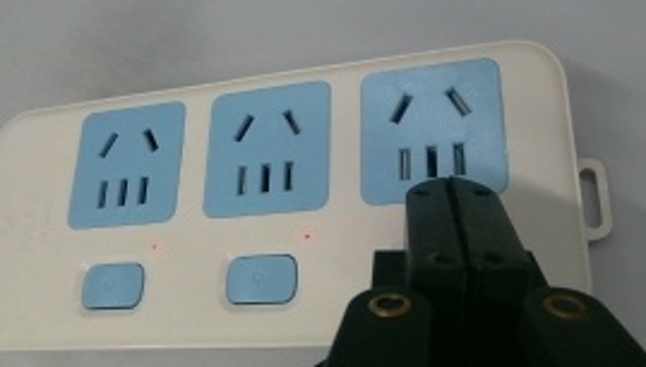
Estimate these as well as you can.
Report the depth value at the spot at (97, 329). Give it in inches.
approximately 5 inches
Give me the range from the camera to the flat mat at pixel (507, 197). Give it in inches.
no flat mat visible
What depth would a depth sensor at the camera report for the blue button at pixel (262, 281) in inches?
approximately 5 inches
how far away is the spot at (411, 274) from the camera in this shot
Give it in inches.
approximately 3 inches
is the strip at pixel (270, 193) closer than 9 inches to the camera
yep
